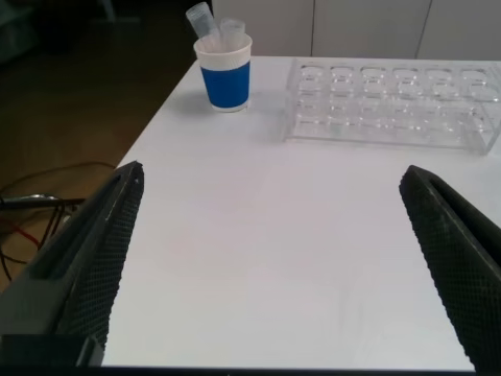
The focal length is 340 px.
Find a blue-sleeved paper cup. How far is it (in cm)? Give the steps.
Pixel: (223, 66)
Edges: (203, 77), (249, 71)
Apparent span = sqrt((249 - 203)**2 + (77 - 71)**2) = 46 px
True span ~ 6.3 cm
Distance = focal length * true span / apparent span = 340 * 6.3 / 46 = 46.6 cm
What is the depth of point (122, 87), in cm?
221.2
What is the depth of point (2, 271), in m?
1.215
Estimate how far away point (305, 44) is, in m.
1.344
